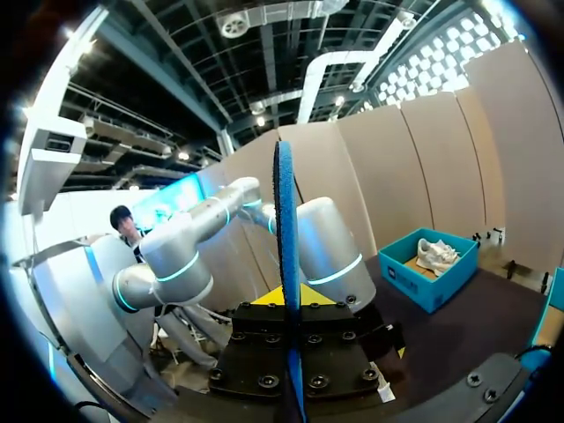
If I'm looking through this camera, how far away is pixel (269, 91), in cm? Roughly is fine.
454 cm
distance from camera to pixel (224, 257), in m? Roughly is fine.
2.05 m
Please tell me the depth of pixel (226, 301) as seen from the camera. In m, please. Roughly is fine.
2.14 m
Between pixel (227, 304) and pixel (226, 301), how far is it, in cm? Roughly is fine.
5 cm
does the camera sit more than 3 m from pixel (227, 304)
no
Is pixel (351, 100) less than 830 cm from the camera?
yes
